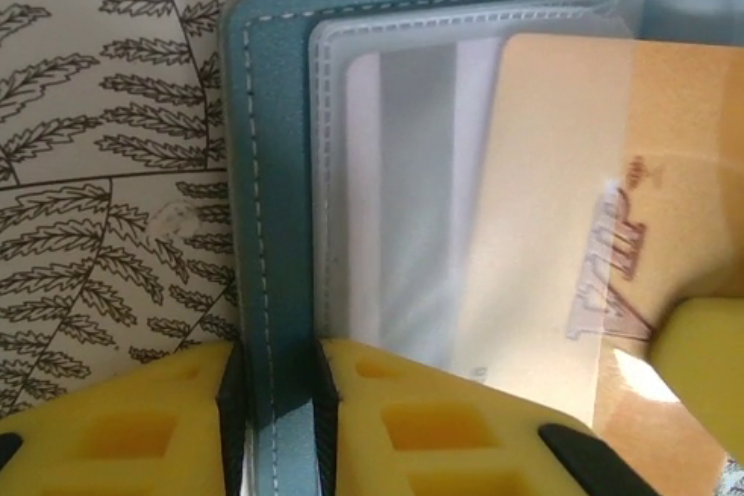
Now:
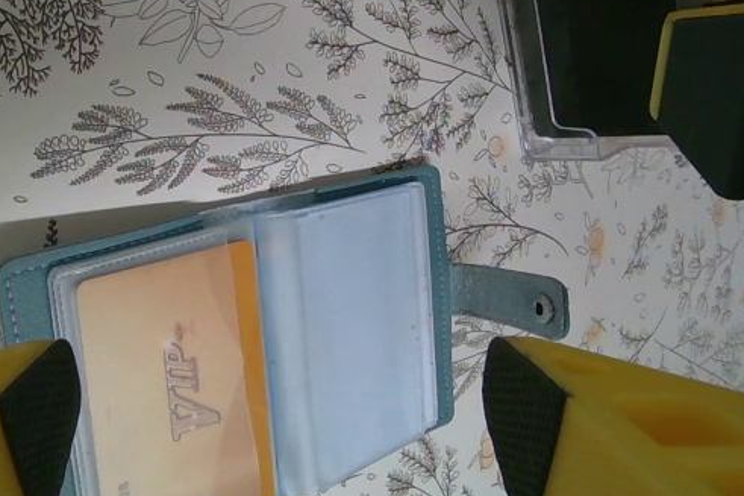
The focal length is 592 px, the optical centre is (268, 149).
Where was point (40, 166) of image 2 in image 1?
out of view
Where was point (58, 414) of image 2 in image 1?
on the gripper
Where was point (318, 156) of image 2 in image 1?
out of view
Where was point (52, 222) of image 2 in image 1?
out of view
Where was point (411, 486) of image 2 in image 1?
out of view
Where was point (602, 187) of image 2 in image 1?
out of view
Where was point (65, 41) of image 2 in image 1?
out of view
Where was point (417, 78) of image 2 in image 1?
out of view
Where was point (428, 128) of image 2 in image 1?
out of view
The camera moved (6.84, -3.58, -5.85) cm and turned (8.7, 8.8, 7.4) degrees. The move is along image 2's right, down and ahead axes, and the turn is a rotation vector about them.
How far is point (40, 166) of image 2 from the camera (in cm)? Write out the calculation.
Match in image 1: out of view, so can't triangulate
Depth by eye ≈ 15.4 cm
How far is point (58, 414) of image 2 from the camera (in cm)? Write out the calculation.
Match in image 1: it moves with the camera, so can't triangulate
Depth by eye ≈ 8.7 cm
